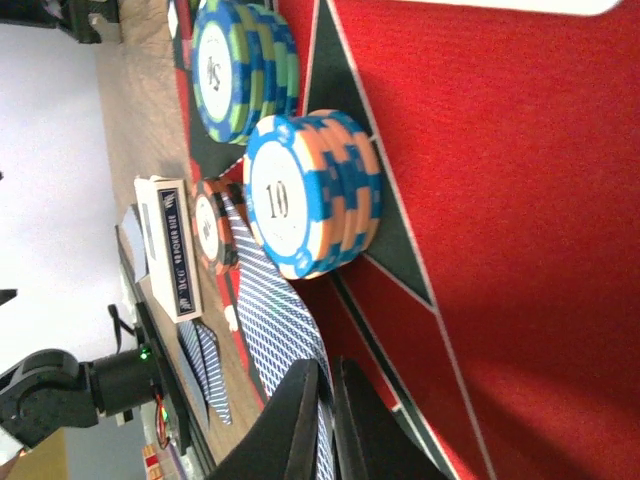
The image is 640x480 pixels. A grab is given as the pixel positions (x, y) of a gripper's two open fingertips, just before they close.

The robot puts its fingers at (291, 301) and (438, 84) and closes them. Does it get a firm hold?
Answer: Yes

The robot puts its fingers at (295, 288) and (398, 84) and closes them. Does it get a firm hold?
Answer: Yes

